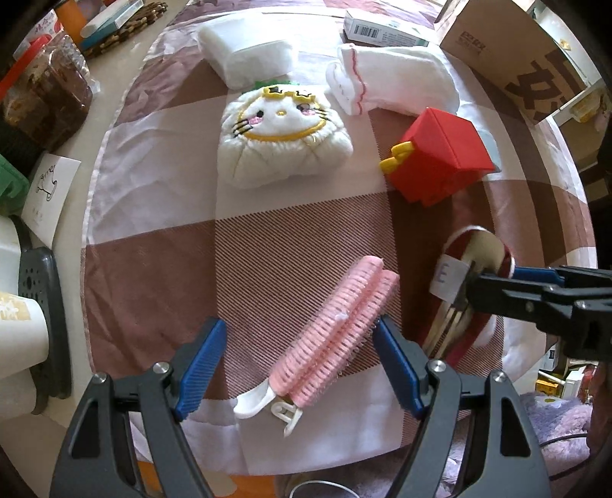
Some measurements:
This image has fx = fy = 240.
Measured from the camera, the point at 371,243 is 136 mm away.
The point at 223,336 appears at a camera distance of 112 mm.
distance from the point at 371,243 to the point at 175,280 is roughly 117 mm
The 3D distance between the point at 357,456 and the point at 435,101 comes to 267 mm.
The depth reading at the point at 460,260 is 111 mm.
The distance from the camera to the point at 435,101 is 133 mm.
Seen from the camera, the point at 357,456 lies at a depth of 114 mm.
